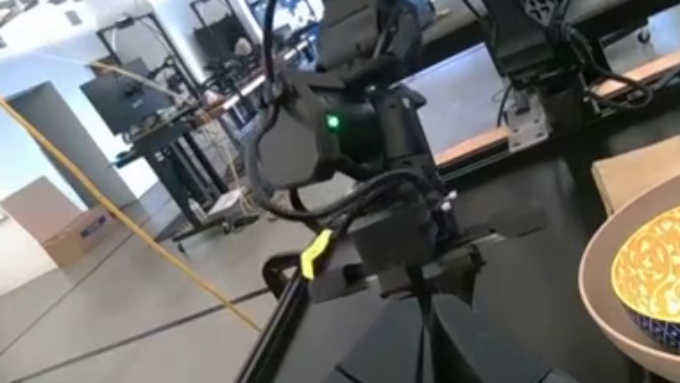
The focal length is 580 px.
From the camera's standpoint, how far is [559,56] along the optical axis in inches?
26.27

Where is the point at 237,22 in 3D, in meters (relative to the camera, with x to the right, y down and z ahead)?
(-0.923, -1.524, 5.390)

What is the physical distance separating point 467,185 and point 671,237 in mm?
390

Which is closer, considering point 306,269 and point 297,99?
point 297,99

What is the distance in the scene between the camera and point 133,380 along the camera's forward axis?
3004mm

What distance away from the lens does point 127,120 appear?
4.509m

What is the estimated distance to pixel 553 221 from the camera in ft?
1.824

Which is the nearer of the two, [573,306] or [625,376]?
[625,376]

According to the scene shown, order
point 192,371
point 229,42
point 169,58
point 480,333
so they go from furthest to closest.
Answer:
point 229,42
point 169,58
point 192,371
point 480,333

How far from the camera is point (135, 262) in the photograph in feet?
17.179

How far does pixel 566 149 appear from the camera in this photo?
67.8 centimetres

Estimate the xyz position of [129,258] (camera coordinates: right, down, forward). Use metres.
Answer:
(-1.905, 0.616, 5.352)

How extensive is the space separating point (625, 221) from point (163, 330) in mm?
3339

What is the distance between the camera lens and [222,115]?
15.633 feet

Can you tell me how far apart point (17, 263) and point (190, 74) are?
8.910 feet

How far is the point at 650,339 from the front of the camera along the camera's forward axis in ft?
1.036

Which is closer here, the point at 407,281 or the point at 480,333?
the point at 480,333

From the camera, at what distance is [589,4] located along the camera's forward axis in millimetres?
948

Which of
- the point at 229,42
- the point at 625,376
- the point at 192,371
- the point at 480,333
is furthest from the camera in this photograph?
the point at 229,42

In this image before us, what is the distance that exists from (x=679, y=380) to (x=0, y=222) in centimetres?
639.5

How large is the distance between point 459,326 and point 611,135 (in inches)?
24.98

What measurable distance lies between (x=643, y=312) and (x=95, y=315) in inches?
183.19

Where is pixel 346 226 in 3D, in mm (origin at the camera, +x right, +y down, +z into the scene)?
(5, 24, 392)
